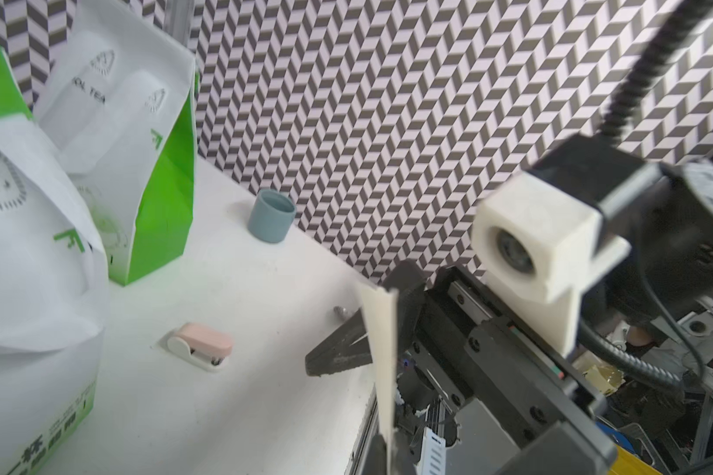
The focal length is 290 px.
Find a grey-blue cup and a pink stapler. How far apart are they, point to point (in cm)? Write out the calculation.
Grey-blue cup: pixel (273, 212), depth ≈ 54.2 cm
Pink stapler: pixel (197, 343), depth ≈ 34.3 cm
Difference in the image plane ≈ 18.6 cm
Depth difference = 54.2 − 34.3 = 19.9 cm
Distance = √(difference in the image plane² + depth difference²) = √(18.6² + 19.9²) = 27.2 cm
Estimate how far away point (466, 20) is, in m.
0.514
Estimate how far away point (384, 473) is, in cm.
7.4
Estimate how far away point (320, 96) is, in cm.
62.3
